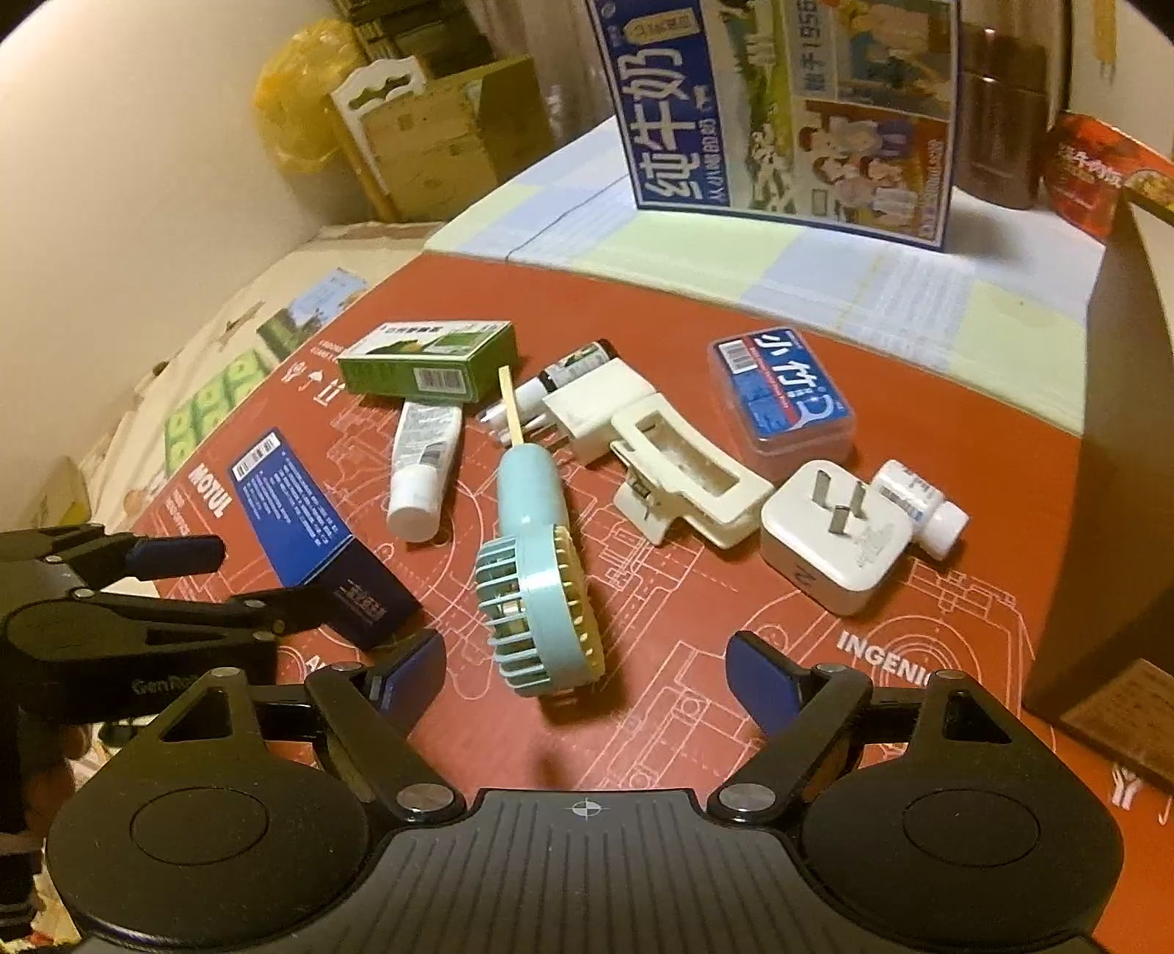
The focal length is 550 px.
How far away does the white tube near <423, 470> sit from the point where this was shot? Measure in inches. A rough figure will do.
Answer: 11in.
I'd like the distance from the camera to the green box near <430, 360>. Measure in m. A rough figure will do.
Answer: 0.31m.
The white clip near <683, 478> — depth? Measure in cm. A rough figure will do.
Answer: 24cm.
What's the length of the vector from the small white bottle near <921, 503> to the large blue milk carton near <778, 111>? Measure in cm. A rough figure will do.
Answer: 31cm.
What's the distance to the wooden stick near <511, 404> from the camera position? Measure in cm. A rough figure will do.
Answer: 30cm.
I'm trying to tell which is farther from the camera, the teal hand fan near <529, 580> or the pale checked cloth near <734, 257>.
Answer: The pale checked cloth.
